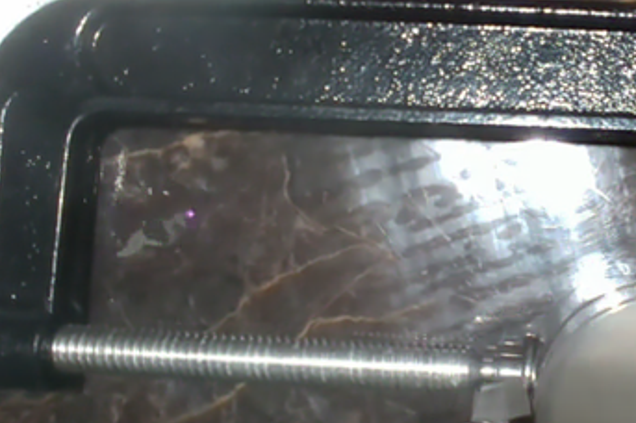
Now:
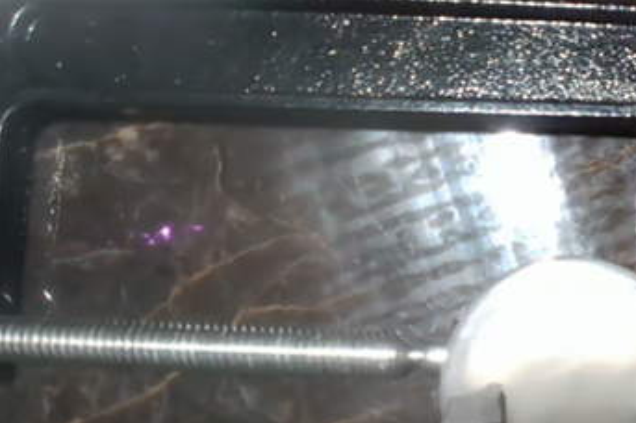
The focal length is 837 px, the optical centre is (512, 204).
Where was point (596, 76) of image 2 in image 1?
out of view
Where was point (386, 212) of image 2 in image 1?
[453, 223]
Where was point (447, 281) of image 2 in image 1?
[516, 293]
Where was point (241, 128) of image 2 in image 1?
[309, 138]
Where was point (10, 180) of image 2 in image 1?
[78, 189]
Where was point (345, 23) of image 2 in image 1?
[415, 32]
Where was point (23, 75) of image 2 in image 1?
[90, 83]
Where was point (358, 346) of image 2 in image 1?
[430, 361]
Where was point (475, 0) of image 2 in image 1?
[548, 10]
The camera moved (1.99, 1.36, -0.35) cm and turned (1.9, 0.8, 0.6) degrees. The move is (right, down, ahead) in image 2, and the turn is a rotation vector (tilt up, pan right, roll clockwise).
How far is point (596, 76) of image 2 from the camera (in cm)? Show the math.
Match in image 1: out of view, so can't triangulate
Estimated depth ≈ 28.0 cm
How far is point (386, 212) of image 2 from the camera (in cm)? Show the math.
Match in image 1: (453, 223)
Lens distortion: small
With the camera's turn undone = (453, 223) rotated by (-1.9, -0.8, -0.6) degrees = (442, 252)
Parallax in x = 442 - 386 = 56 px
Pixels from centre = 442 - 512 = -70 px
Depth = (focal length · move right - pixels from centre · move ahead) / parallax = (837 · 1.99 - (-70) · (-0.35)) / 56 = (1665.63 - 24.5) / 56 = 1641.13 / 56 = 29.3 cm
